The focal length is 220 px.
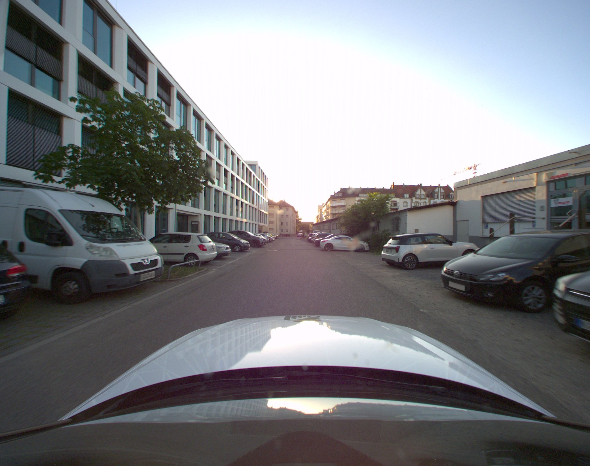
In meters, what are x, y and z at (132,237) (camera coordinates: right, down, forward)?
(-4.41, 0.16, 5.84)

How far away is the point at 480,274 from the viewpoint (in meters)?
4.55

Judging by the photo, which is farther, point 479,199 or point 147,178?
point 479,199

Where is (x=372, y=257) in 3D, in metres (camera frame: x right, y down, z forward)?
(4.47, 1.55, 13.47)

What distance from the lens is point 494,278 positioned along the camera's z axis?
14.3 feet

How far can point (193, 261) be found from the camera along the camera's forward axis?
325 inches

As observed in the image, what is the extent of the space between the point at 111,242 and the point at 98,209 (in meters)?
1.15

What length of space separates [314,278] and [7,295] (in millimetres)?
6316

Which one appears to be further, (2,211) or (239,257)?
(239,257)

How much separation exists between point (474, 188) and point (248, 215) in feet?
117

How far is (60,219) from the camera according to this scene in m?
4.72

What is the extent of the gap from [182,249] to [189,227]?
51.6ft

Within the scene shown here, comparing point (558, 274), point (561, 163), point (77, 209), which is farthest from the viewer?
point (561, 163)

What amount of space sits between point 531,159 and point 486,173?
2464mm

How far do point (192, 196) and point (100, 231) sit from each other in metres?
3.33

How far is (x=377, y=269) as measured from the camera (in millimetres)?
8932

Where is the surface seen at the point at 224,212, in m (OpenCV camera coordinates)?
(-10.92, -2.79, 32.27)

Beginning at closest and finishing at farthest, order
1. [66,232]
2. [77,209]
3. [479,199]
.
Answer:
[66,232], [77,209], [479,199]

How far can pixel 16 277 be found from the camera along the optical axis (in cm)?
348

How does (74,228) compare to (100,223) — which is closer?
(74,228)

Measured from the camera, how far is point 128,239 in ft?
18.5

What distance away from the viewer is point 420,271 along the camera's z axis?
8.27 meters

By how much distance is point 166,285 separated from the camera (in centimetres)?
622
